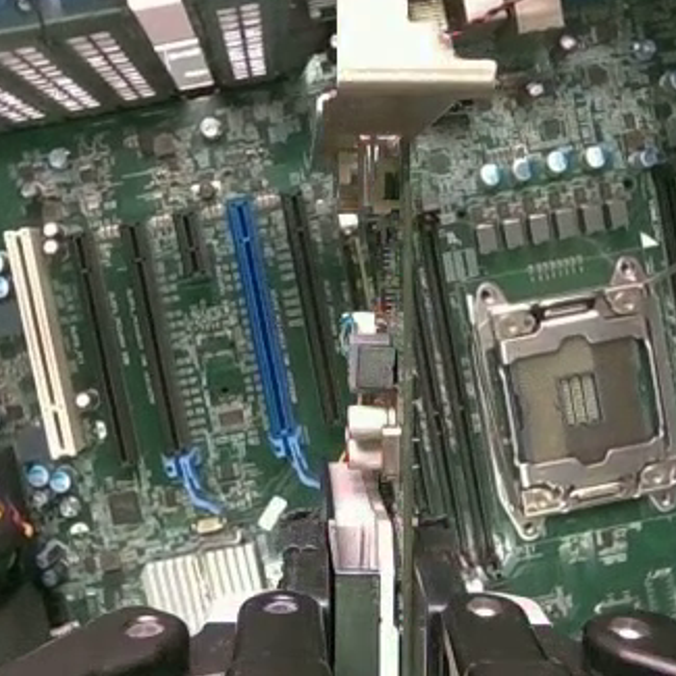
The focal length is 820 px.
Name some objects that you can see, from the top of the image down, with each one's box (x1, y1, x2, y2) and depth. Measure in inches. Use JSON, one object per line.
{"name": "black RAM slot", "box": [283, 191, 341, 424], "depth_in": 12.1}
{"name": "blue expansion slot", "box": [227, 198, 320, 489], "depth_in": 12.1}
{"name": "black RAM slot", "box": [173, 210, 212, 279], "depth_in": 11.9}
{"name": "black RAM slot", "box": [416, 214, 497, 568], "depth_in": 12.4}
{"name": "black RAM slot", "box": [121, 225, 189, 456], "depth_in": 12.0}
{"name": "white expansion slot", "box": [4, 229, 87, 458], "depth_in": 11.7}
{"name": "black RAM slot", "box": [71, 233, 139, 464], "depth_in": 12.1}

